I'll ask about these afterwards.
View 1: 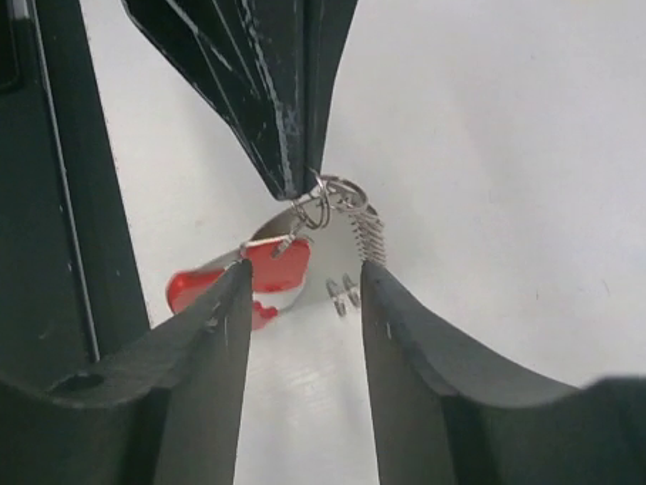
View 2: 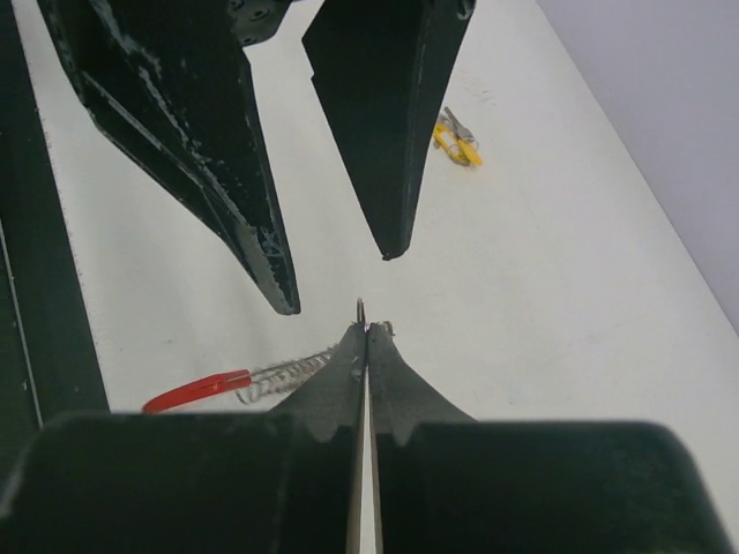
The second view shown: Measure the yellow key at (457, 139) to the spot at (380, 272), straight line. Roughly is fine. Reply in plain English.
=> Straight line: 204 millimetres.
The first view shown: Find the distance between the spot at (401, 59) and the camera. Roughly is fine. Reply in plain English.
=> 395 millimetres, roughly.
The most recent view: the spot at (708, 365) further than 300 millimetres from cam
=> Yes.
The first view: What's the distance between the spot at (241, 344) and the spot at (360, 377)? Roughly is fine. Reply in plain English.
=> Around 207 millimetres, point to point.
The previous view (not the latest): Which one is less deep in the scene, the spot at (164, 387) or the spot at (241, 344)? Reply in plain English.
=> The spot at (164, 387) is in front.
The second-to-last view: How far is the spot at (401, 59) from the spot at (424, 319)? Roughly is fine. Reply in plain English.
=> About 328 millimetres apart.
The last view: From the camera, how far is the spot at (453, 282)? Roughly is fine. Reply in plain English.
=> Looks like 429 millimetres.
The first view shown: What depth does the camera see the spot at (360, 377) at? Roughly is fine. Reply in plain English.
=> Maybe 322 millimetres.
